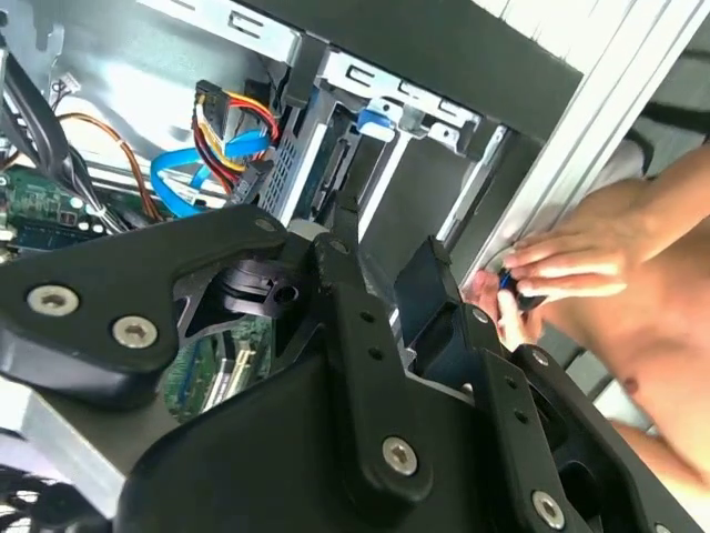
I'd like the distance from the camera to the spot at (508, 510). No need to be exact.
6 cm

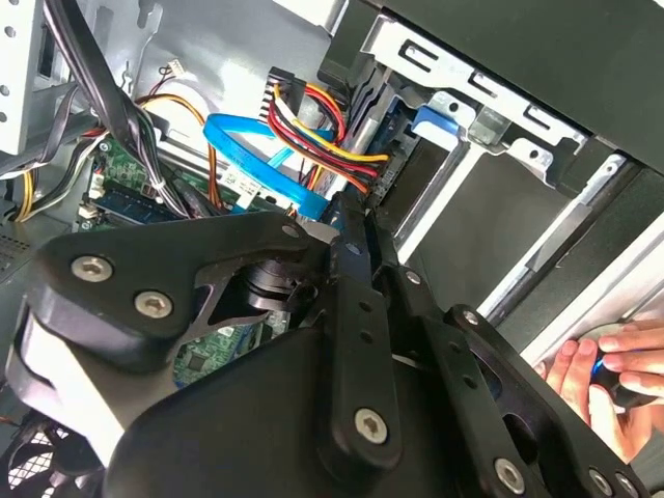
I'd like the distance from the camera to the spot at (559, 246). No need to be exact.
16 cm

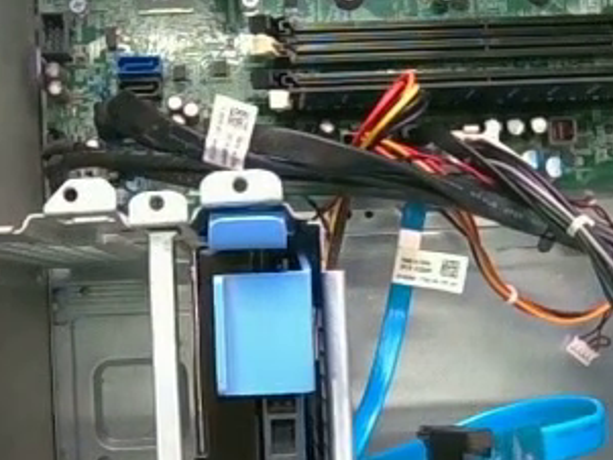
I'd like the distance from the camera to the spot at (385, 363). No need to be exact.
27 cm

